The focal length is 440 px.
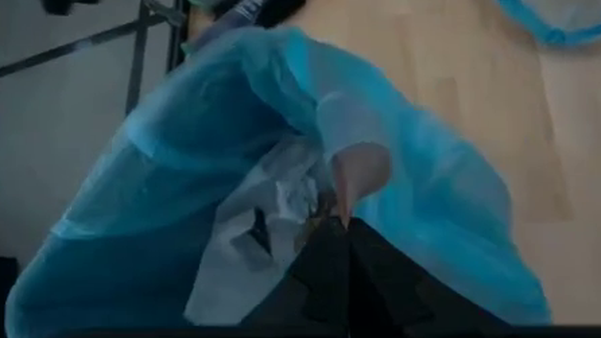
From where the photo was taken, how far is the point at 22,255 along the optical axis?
6.494ft

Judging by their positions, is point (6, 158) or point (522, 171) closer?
point (522, 171)

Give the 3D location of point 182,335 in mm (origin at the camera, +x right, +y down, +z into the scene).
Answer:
(-10, 14, 36)

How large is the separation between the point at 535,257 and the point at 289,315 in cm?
41.7

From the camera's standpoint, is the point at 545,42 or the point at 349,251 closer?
the point at 349,251

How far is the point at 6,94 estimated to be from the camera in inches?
95.47

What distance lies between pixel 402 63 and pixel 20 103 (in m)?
2.452

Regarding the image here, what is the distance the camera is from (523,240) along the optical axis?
16.36 inches

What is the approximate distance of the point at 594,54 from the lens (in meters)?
0.435

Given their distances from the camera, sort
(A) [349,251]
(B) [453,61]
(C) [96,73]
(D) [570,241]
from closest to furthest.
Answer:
1. (A) [349,251]
2. (D) [570,241]
3. (B) [453,61]
4. (C) [96,73]

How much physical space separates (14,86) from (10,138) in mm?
331

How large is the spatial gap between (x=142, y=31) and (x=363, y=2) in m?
1.821

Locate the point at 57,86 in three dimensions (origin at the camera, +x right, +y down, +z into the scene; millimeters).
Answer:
(-1256, -426, 2257)

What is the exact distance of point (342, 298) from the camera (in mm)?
67

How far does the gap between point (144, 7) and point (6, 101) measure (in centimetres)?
98.2

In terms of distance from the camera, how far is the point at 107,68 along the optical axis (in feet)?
7.027

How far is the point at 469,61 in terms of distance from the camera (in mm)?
488

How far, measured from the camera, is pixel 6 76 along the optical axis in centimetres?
248.5

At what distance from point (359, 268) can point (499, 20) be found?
0.497 meters

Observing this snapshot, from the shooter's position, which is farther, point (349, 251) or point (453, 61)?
point (453, 61)

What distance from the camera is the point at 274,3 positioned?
61.6 centimetres

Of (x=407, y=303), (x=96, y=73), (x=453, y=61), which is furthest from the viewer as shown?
(x=96, y=73)

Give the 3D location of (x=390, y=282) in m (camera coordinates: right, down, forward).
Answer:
(0.015, 0.019, 0.072)
